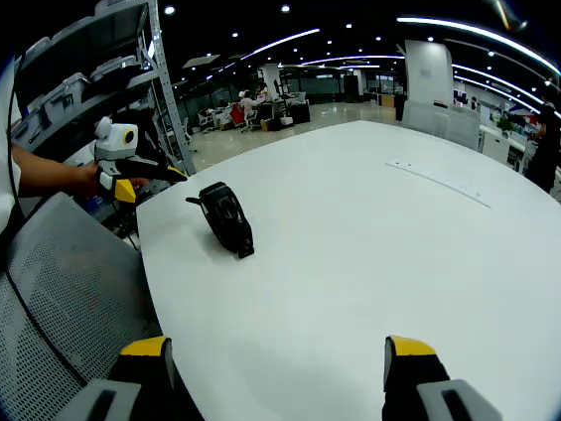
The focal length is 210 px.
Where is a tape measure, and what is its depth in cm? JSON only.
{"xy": [227, 219], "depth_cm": 26.9}
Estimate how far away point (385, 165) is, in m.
0.455
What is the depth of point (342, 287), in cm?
22.4
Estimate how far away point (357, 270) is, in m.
0.237
